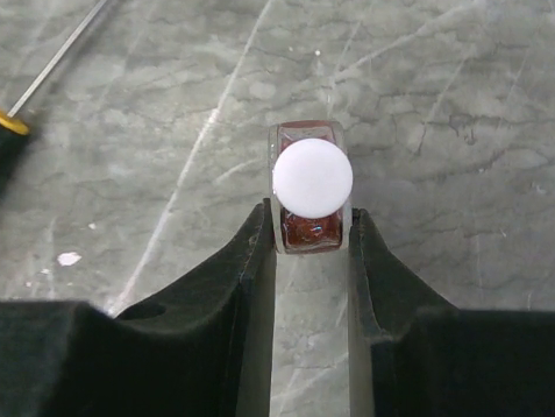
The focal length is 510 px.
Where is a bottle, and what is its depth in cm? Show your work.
Pixel: (311, 175)
Edge pixels: (270, 188), (351, 184)
Apparent size = √((351 - 270)² + (188 - 184)²) = 81 px
Actual size ≈ 1.6 cm
Depth = focal length · actual size / apparent size = 510 · 1.6 / 81 = 10.1 cm
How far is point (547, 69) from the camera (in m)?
0.19
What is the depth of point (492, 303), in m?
0.19
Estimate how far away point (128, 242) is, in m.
0.19
